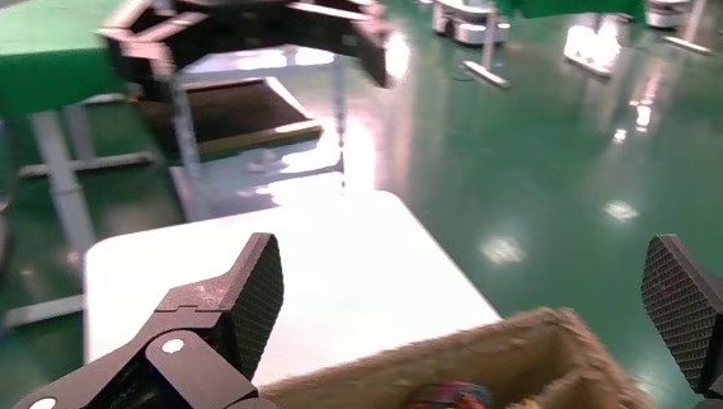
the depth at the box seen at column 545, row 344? 0.5 metres.
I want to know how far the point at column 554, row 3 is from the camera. 3.0 metres.
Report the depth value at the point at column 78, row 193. 1.4 metres.
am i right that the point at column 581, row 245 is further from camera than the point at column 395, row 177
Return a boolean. False
